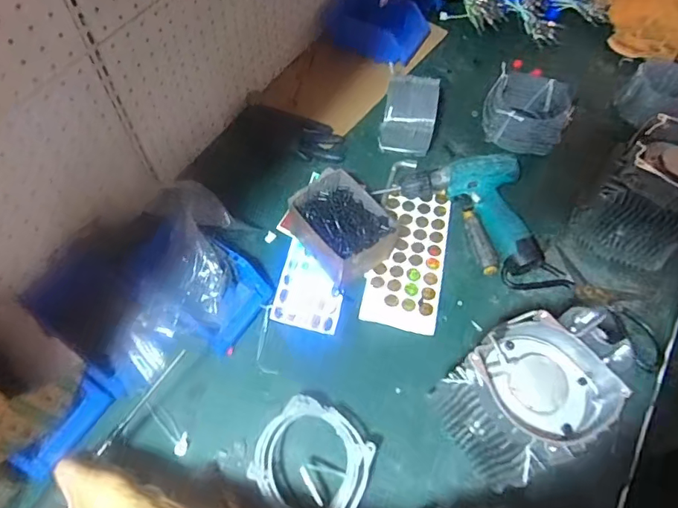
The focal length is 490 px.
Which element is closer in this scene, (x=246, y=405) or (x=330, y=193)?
(x=246, y=405)

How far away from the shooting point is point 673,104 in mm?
889

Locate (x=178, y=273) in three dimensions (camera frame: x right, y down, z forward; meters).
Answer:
(-0.215, 0.024, 0.647)

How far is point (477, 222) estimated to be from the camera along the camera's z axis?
2.596 feet

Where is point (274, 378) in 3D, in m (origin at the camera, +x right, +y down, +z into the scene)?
(-0.090, 0.165, 0.689)

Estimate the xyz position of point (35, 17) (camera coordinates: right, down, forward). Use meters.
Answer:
(-0.310, -0.242, 0.451)

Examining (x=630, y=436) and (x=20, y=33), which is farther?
(x=630, y=436)

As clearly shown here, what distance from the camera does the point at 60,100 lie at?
527mm

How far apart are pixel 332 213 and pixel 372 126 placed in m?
0.247

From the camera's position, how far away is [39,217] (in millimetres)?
614

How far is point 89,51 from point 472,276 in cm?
61.8

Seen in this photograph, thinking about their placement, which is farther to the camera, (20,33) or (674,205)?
(674,205)

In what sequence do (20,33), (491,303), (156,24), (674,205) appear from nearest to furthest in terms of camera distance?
(20,33) < (156,24) < (674,205) < (491,303)

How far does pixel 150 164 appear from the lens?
0.737 meters

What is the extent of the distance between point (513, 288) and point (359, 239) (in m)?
0.252

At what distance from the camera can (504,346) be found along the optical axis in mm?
550

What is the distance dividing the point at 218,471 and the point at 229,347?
0.148m

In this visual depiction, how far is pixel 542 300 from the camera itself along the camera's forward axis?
76.7 centimetres

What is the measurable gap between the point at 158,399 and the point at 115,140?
354mm

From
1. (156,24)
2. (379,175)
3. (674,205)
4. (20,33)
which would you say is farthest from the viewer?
(379,175)

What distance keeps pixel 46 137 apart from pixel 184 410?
1.269 feet

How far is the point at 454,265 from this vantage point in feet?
2.613

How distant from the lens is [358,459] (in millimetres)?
596
